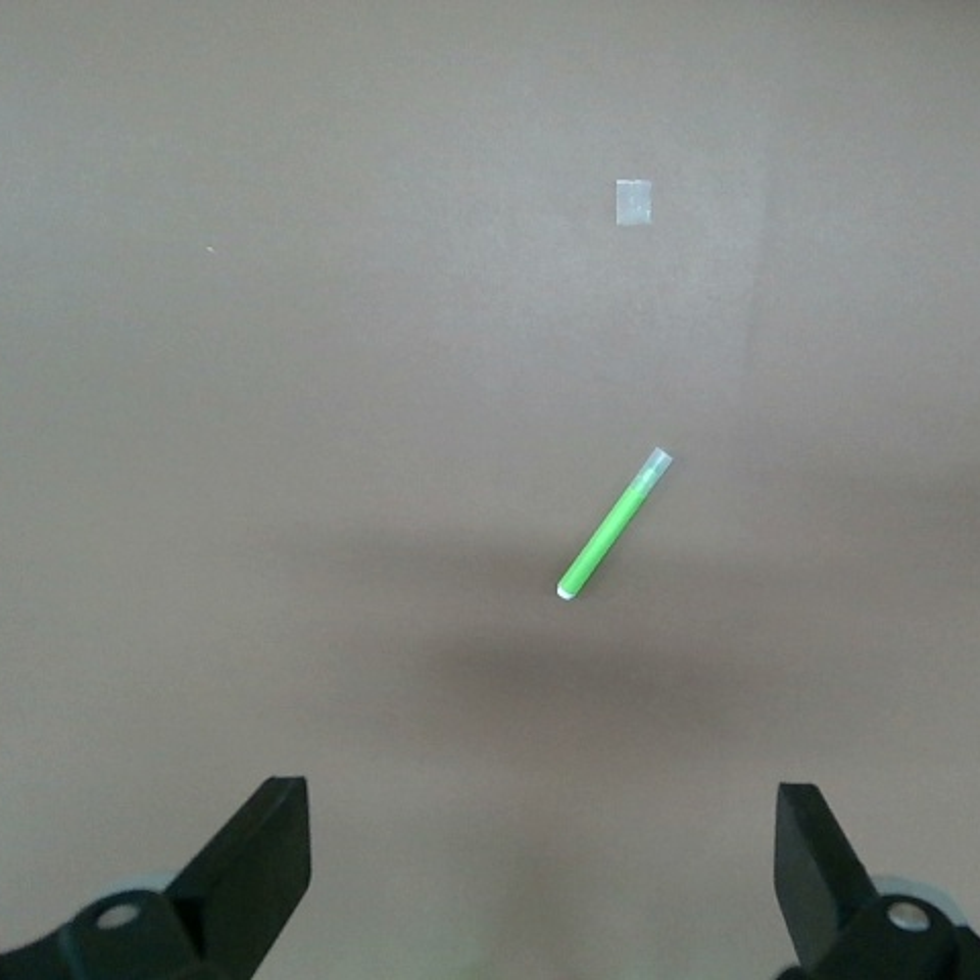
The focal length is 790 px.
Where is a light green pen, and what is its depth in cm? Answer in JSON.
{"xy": [611, 529], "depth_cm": 58.4}
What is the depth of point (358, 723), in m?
0.62
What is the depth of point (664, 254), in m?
0.56
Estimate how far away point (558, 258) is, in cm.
56.4
